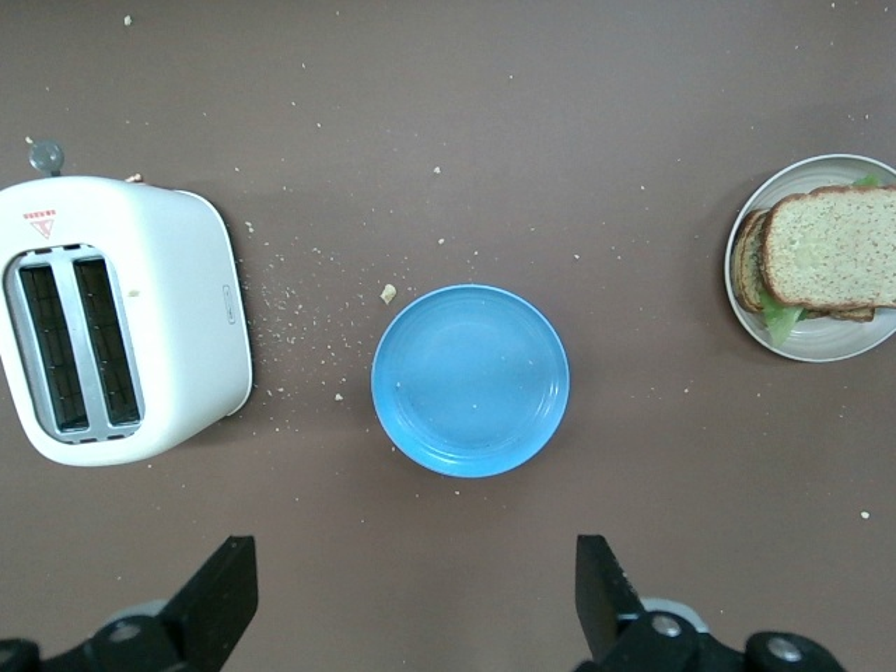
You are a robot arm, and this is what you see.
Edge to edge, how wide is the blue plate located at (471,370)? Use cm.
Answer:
about 19.6 cm
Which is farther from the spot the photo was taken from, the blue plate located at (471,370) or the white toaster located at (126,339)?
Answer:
the blue plate
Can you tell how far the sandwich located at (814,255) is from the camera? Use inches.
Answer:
about 18.9 in
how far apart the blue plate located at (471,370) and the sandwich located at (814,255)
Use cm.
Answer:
about 33.1 cm
